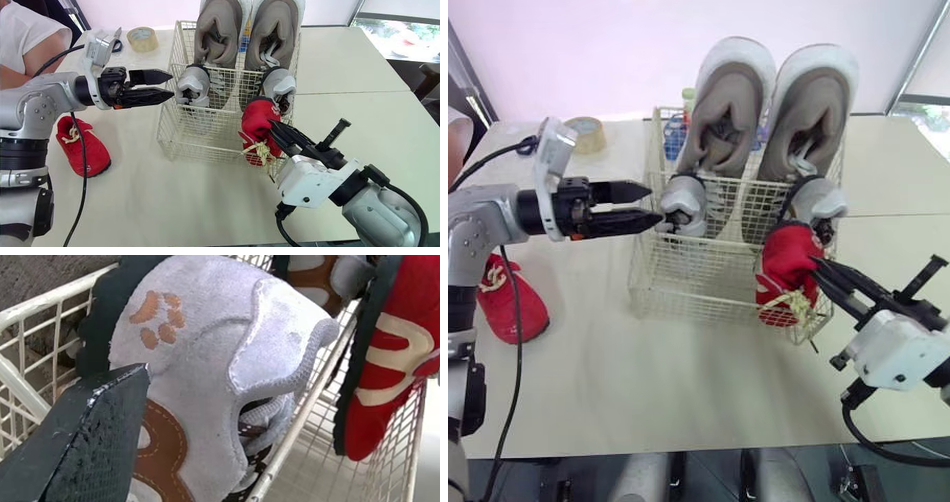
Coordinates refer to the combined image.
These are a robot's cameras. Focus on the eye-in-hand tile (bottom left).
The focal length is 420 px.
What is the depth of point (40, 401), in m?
0.108
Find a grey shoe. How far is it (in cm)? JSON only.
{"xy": [202, 366], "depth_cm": 11.6}
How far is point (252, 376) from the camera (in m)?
0.115
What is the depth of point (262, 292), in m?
0.122
